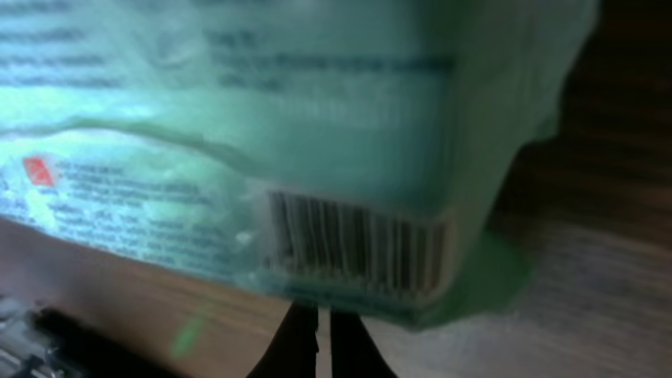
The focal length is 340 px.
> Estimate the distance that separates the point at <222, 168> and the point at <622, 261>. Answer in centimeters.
Going straight from the point at <222, 168> to the point at <622, 261> covers 7.6 cm.
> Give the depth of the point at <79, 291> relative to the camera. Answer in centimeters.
The distance between the lens and the point at <79, 291> is 23.0 cm.
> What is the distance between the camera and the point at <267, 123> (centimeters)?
The point at <267, 123> lies at roughly 6.5 cm from the camera.
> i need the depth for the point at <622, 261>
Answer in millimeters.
From the lens, the point at <622, 261> is about 56 mm away.
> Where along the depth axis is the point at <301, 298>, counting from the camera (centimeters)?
The point at <301, 298> appears at a camera distance of 8.2 cm.
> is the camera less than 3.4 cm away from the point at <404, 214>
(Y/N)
N
